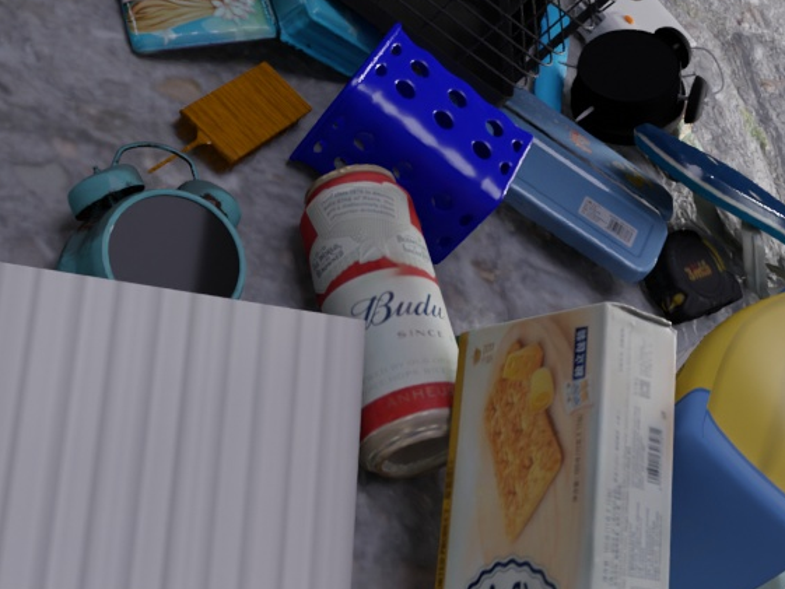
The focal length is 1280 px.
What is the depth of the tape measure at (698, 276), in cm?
92.0
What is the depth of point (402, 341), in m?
0.671
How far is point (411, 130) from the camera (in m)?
0.753
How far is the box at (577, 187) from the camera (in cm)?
89.8
